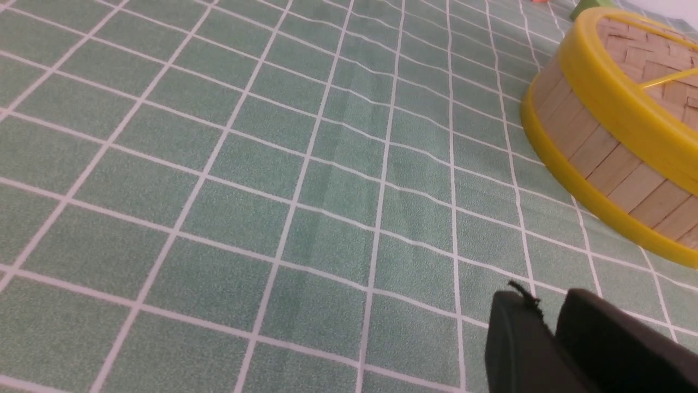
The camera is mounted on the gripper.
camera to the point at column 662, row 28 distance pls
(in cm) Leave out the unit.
38.7

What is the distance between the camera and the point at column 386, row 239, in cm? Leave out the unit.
26.5

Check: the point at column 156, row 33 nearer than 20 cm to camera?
No.

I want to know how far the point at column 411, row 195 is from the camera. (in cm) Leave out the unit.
29.6

